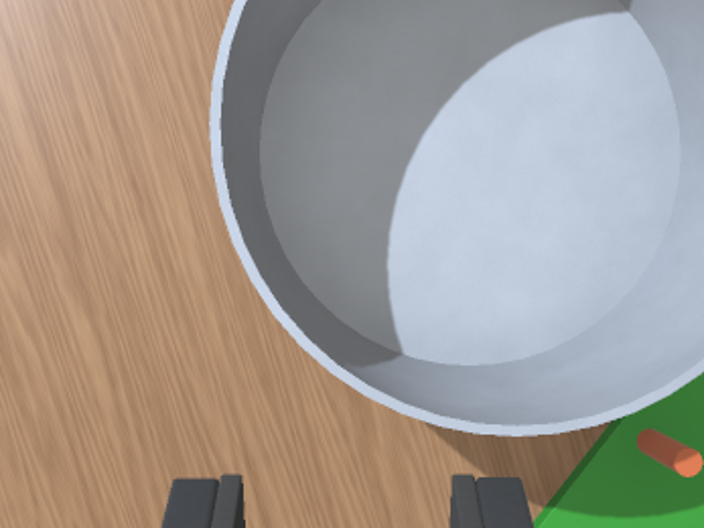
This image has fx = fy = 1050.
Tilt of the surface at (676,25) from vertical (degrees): 9
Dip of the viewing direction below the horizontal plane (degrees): 87
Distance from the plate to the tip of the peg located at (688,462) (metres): 0.05
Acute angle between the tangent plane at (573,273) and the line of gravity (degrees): 90
